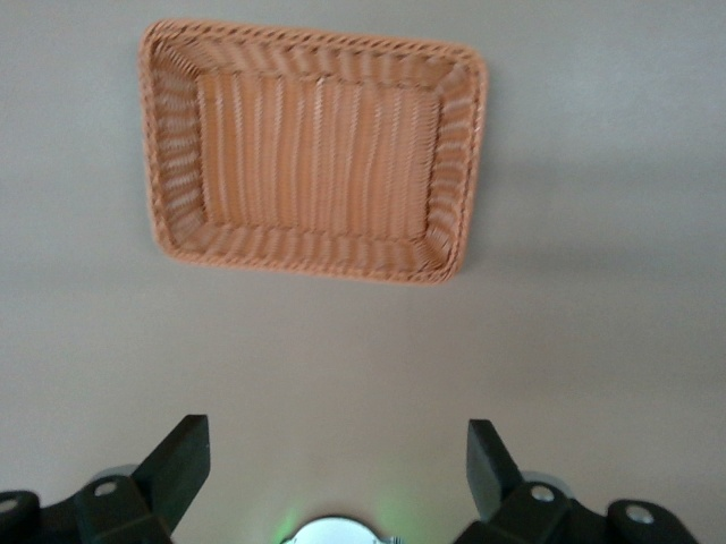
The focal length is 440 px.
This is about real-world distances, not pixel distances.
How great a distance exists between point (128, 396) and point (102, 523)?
23.95 inches

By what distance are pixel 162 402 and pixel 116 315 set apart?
0.141 meters

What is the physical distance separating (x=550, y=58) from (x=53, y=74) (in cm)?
55.0

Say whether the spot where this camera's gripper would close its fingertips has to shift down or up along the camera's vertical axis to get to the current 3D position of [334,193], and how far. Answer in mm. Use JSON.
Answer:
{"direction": "up", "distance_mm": 161}

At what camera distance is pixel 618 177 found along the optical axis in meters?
0.510

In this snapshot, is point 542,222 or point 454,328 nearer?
point 542,222

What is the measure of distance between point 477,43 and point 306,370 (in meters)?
0.448

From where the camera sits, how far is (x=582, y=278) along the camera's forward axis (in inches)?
21.67

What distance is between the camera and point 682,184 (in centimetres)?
51.1

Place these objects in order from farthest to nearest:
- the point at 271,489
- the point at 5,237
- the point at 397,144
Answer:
the point at 271,489 > the point at 5,237 > the point at 397,144

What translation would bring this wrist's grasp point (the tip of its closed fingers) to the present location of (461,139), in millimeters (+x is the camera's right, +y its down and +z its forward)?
(109, -206, 296)

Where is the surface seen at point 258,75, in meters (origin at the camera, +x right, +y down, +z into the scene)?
(-0.119, -0.221, 0.479)

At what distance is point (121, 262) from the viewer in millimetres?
557

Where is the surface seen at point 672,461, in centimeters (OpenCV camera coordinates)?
(44.5, 27.0, 63.4)

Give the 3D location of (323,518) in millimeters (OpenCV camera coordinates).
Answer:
(-67, 378, 683)

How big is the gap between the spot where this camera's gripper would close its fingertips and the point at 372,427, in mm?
488

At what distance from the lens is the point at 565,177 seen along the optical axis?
0.512 meters

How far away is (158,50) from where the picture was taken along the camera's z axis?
429 millimetres

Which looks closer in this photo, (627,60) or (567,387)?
(627,60)

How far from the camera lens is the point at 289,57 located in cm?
44.4

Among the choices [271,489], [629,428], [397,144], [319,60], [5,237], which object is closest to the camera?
[319,60]

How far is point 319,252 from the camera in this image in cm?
51.1

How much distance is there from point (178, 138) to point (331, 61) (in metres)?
0.188

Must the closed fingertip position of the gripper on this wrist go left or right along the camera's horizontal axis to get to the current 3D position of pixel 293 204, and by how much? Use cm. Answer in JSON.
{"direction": "left", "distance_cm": 7.7}

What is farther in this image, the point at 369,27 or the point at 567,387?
the point at 567,387

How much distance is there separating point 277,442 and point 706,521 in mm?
661

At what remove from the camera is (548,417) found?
615 mm
